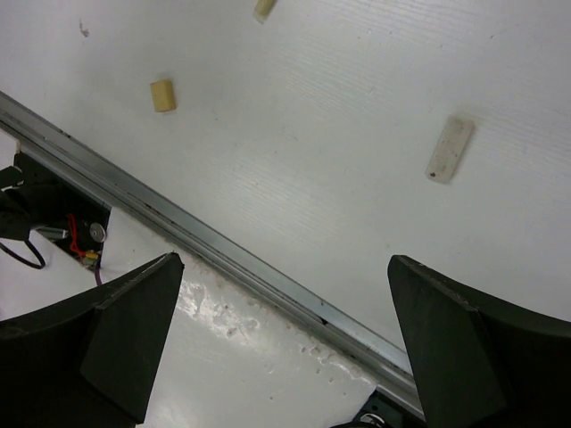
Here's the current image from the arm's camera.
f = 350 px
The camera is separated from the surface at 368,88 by 0.316 m.
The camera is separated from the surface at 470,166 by 0.298 m.
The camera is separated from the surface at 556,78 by 0.262 m.
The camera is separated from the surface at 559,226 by 0.283 m.
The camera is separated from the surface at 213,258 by 0.443 m.
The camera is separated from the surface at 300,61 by 0.335 m.
